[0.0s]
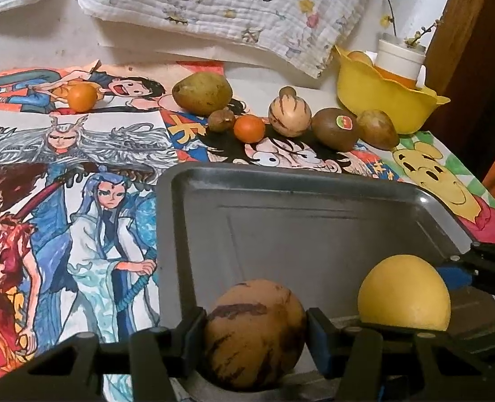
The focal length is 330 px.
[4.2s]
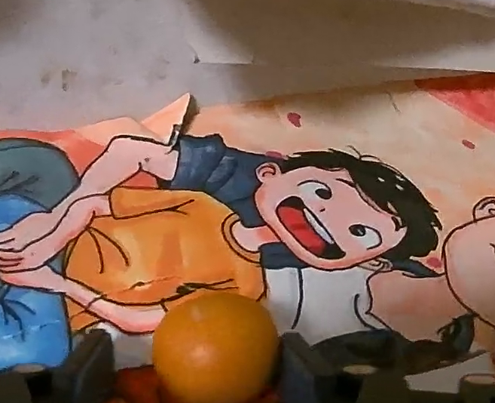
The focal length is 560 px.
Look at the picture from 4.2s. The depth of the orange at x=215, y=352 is 14 cm.
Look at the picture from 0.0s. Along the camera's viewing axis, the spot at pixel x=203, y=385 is 13 cm out.
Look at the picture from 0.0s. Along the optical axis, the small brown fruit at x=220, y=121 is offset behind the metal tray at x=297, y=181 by 5 cm.
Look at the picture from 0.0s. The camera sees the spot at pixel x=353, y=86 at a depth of 51 cm.
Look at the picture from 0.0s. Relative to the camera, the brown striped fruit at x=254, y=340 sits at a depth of 13 cm.
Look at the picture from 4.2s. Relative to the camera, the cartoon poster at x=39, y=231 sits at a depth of 20 cm.
